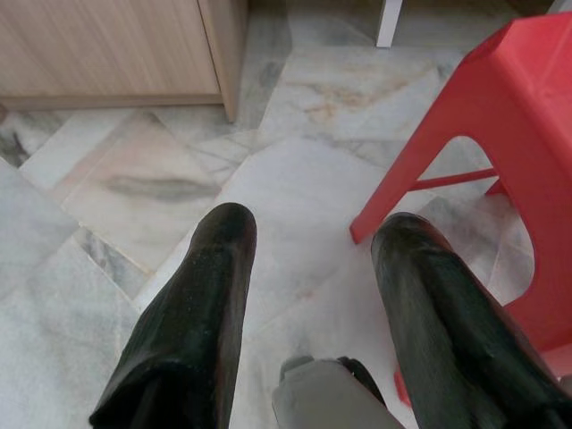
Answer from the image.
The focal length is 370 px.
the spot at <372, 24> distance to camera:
100.0 centimeters
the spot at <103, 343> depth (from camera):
63.5 centimeters
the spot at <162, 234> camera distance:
72.6 centimeters
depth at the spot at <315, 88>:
89.6 centimeters
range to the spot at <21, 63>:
70.6 centimeters
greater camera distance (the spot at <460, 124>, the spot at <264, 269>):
the spot at <264, 269>
